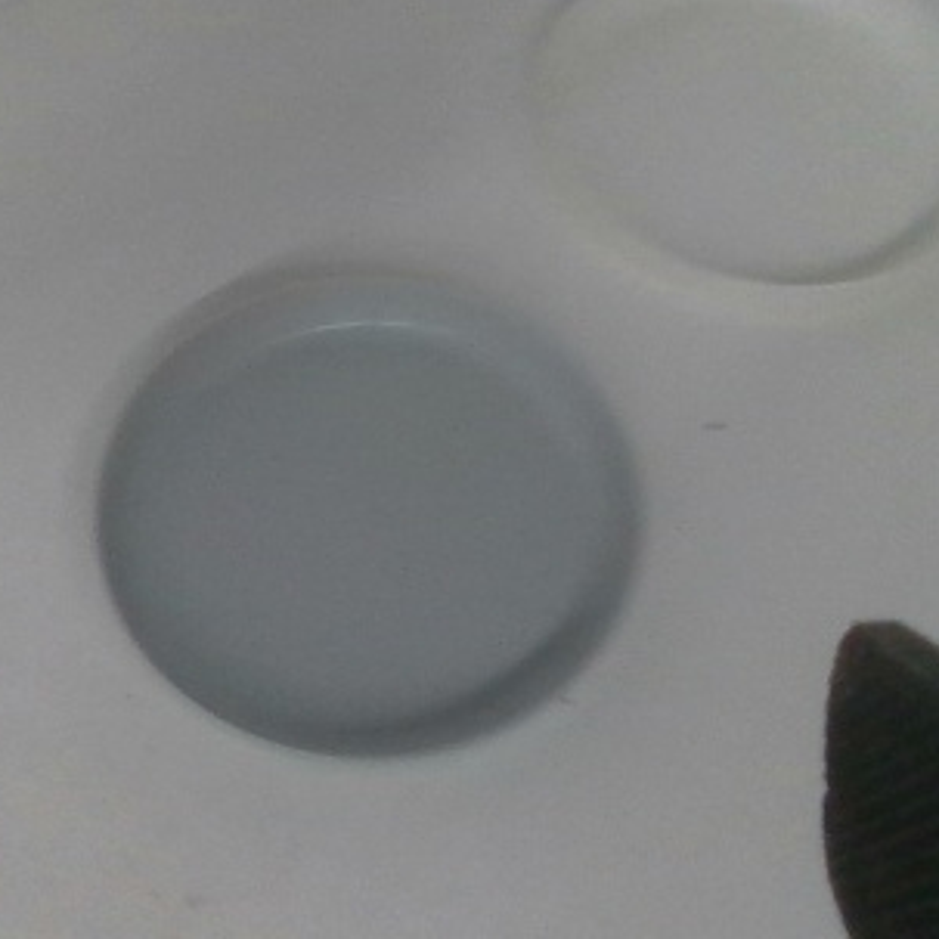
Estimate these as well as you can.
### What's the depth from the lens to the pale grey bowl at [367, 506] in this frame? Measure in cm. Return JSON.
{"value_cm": 50.1}

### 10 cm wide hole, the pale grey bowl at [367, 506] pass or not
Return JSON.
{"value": false}

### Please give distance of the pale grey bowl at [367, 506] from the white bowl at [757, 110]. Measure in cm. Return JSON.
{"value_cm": 25.8}

